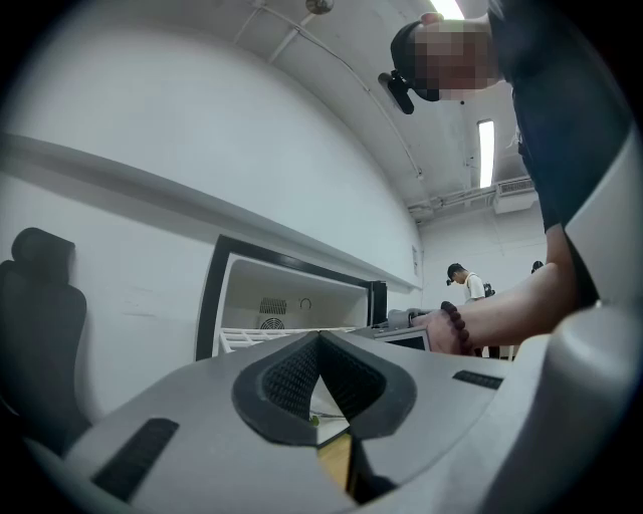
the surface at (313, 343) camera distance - 9.4 centimeters.
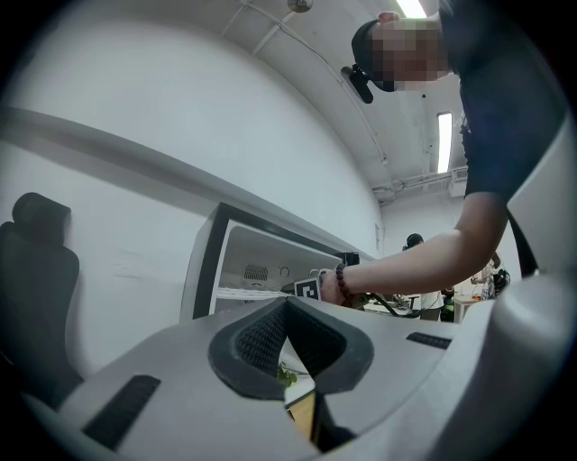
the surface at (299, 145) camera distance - 100.6 centimeters.
